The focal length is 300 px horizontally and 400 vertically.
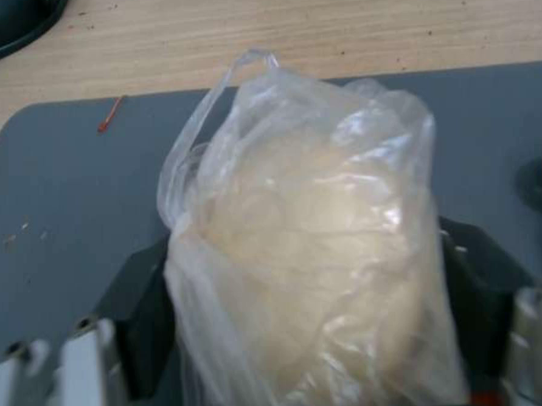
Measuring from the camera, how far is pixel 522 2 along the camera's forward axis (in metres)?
0.247

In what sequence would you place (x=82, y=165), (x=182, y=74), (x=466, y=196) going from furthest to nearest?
(x=182, y=74)
(x=82, y=165)
(x=466, y=196)

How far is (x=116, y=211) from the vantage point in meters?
0.159

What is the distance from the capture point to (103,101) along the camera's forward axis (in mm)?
210

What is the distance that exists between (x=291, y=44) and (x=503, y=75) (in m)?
0.142

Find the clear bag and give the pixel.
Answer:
(308, 236)

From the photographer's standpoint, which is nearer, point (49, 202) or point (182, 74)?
point (49, 202)

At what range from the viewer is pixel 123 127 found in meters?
0.195

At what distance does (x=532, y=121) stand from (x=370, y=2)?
153 mm

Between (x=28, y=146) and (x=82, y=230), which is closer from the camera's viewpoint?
(x=82, y=230)

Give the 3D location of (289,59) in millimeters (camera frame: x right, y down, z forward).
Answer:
(14, -80, 222)

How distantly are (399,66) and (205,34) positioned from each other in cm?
15.4

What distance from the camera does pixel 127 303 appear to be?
8.8 centimetres

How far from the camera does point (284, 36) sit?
0.241 metres

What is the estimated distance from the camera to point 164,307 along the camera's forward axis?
10.6cm

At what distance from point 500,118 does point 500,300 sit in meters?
0.120

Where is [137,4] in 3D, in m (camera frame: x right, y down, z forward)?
(-0.131, -0.146, 0.291)

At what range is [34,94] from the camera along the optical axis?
21.8cm
